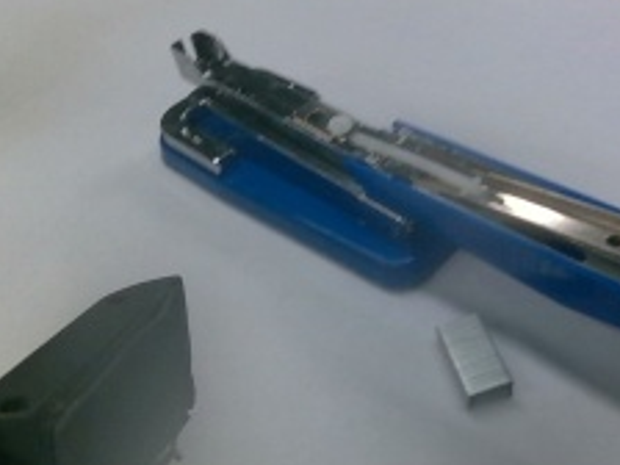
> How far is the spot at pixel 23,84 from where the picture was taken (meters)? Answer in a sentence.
It's about 0.325 m away.
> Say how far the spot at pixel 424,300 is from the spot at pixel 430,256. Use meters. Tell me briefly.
About 0.014 m apart.
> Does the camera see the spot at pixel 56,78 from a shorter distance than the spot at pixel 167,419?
no
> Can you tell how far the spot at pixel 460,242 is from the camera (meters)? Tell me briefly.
0.165 m, roughly.
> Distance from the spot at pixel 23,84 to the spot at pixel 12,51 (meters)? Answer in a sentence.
It comes to 0.043 m.
